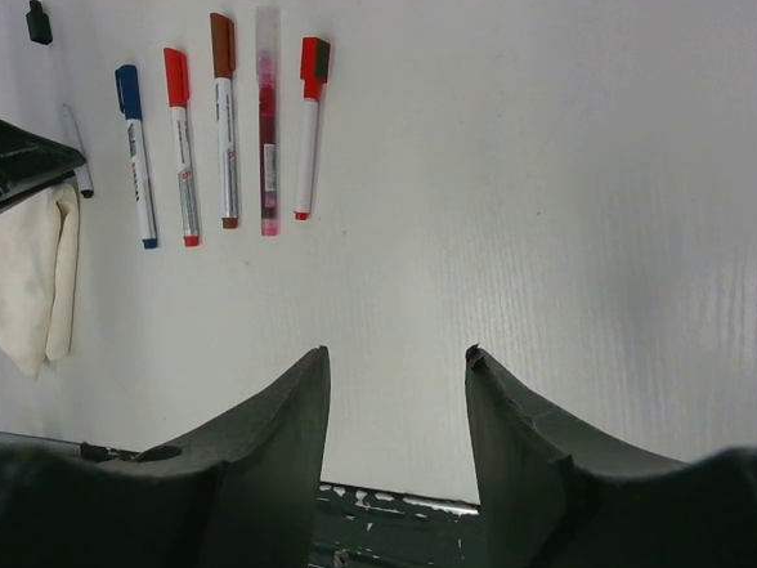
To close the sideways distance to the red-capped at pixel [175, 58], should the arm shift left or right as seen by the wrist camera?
left

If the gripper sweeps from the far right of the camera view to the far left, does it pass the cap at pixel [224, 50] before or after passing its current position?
after

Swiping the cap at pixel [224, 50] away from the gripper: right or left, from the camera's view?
left

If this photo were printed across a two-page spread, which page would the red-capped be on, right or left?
left

